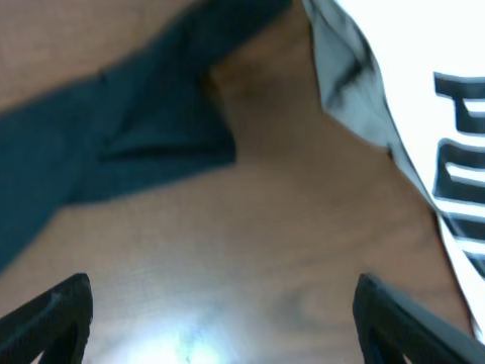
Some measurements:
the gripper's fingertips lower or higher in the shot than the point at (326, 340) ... higher
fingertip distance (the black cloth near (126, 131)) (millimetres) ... 231
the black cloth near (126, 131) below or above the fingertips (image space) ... above
